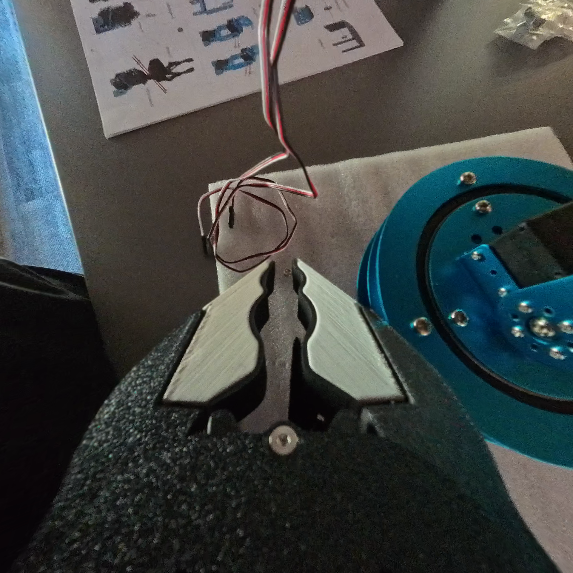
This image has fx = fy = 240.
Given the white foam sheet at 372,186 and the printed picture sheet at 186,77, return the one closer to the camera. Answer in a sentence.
In the depth comparison of the white foam sheet at 372,186 and the printed picture sheet at 186,77, the closer one is the white foam sheet.
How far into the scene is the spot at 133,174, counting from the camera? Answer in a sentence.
The distance from the camera to the spot at 133,174 is 19.9cm.
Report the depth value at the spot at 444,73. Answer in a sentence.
The camera sees the spot at 444,73 at a depth of 21.8cm.
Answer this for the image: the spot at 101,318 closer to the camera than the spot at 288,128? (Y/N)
Y
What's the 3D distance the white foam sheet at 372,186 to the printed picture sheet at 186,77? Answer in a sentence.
Between the white foam sheet at 372,186 and the printed picture sheet at 186,77, the distance is 20.0cm.
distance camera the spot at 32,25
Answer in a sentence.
The camera depth at the spot at 32,25 is 24.4cm.
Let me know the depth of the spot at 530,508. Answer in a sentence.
The spot at 530,508 appears at a camera distance of 13.5cm.
